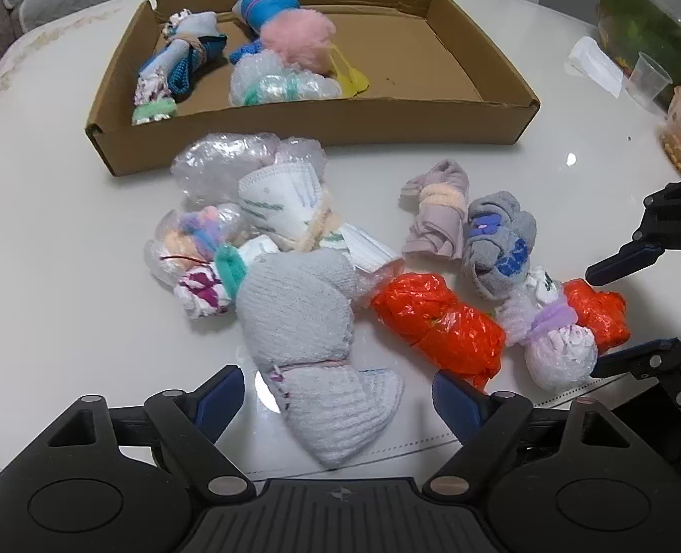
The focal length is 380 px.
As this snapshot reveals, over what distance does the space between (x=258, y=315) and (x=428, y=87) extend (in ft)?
0.840

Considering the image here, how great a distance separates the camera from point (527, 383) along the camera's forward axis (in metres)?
0.192

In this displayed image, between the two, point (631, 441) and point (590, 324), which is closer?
point (631, 441)

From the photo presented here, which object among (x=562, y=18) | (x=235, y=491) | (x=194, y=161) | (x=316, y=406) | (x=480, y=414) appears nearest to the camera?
(x=235, y=491)

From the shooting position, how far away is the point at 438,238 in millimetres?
208

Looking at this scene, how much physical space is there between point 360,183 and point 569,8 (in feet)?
5.104

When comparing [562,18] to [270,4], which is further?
[562,18]

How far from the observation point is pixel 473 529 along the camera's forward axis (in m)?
0.046

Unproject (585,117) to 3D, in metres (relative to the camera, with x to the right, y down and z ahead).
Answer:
(0.266, -0.173, 0.315)

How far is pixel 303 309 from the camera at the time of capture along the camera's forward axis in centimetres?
15.4

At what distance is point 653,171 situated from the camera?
29.9cm

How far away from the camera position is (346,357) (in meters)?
0.163

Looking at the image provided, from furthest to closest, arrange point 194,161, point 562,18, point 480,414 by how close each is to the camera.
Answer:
point 562,18
point 194,161
point 480,414

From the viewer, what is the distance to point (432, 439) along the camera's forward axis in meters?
0.179

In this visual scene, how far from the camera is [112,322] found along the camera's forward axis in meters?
0.184

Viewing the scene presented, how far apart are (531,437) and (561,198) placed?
0.241 m

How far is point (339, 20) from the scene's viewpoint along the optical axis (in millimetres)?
332

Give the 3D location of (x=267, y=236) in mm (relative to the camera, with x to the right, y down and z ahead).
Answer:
(-39, -21, 195)

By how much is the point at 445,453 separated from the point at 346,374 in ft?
0.249

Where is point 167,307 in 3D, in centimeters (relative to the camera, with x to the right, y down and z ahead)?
(-9.7, 1.7, 19.4)

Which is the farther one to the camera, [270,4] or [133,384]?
[270,4]

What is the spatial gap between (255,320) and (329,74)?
21.0 cm

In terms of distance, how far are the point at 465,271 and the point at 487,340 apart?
4.5cm
